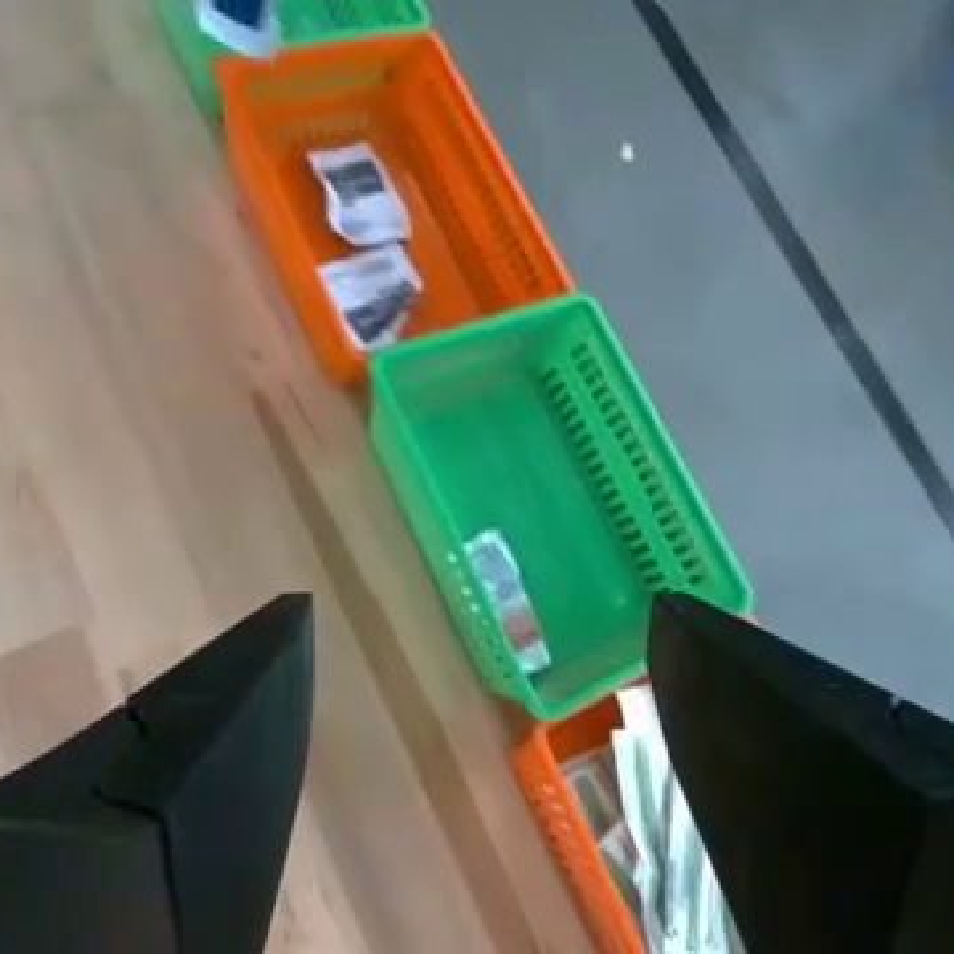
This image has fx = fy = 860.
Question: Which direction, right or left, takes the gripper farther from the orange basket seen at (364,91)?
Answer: right

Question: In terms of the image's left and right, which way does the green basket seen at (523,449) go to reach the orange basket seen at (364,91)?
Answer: left

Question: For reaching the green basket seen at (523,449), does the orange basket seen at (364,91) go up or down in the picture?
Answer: down

